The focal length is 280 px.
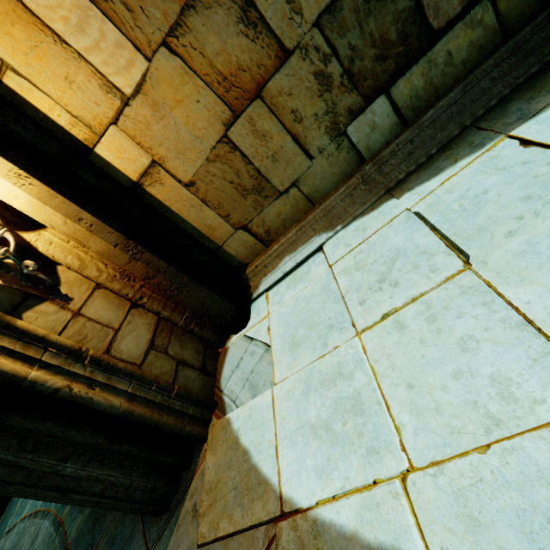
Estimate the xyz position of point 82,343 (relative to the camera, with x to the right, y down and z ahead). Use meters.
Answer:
(-1.47, 0.52, 2.09)

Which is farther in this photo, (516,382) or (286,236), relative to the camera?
(286,236)

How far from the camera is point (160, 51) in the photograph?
203 centimetres

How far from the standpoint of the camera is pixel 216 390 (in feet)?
9.00

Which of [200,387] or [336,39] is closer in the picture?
[336,39]

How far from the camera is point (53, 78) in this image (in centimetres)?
208

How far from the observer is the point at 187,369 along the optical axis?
2678 mm

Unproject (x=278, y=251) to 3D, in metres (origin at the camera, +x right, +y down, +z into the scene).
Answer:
(0.04, -0.26, 3.01)

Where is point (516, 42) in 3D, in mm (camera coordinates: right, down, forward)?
(1825, -1753, 2074)

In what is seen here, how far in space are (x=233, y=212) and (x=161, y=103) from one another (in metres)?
1.08

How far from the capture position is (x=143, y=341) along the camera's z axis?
2514 mm

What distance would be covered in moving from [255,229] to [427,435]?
228cm

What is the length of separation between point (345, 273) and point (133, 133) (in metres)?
2.15

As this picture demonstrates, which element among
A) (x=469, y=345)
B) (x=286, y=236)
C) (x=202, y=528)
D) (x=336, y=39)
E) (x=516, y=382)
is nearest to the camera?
(x=516, y=382)

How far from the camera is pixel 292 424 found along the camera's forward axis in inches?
72.1

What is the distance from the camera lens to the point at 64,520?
3.54 metres

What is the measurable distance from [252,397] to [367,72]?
2814 millimetres

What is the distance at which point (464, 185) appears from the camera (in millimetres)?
1978

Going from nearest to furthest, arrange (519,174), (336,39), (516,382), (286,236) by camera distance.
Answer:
1. (516,382)
2. (519,174)
3. (336,39)
4. (286,236)

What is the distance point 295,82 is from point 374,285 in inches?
68.3

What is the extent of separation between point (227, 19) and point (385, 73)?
1273 millimetres

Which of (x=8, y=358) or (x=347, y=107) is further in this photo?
(x=347, y=107)

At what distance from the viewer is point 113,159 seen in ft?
8.03
